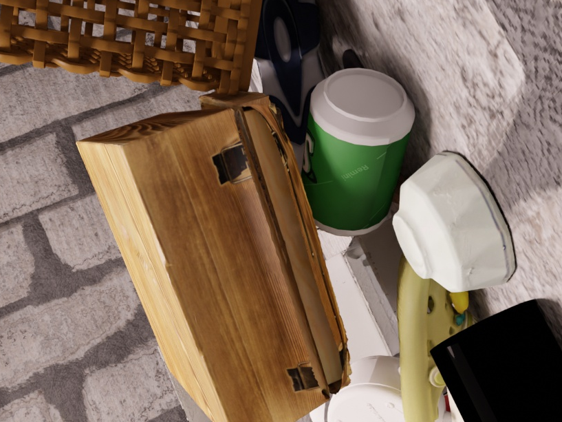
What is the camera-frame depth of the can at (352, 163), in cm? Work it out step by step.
Opposite edges: (368, 69), (344, 236)
Real size parallel to the image plane ≈ 14.9 cm
Size in pixels = √((368 − 344)² + (236 − 69)²) = 169 px
Focal length ≈ 630 px
Distance = focal length × real size ÷ size in pixels = 630 × 14.9 ÷ 169 = 55.5 cm
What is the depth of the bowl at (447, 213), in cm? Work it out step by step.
Opposite edges: (433, 156), (497, 285)
Real size parallel to the image plane ≈ 11.6 cm
Size in pixels = √((497 − 433)² + (285 − 156)²) = 144 px
Distance = focal length × real size ÷ size in pixels = 630 × 11.6 ÷ 144 = 50.8 cm
